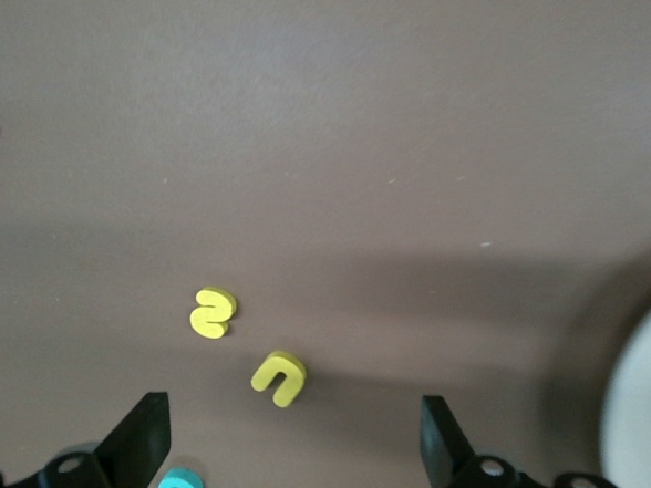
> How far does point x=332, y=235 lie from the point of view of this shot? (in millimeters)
213mm.
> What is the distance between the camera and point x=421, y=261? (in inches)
8.3in.
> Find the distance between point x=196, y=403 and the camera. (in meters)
0.237m.
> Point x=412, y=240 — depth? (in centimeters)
20.9cm.
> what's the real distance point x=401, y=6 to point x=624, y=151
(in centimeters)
12.0cm.
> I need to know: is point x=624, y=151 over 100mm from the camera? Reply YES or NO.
YES.
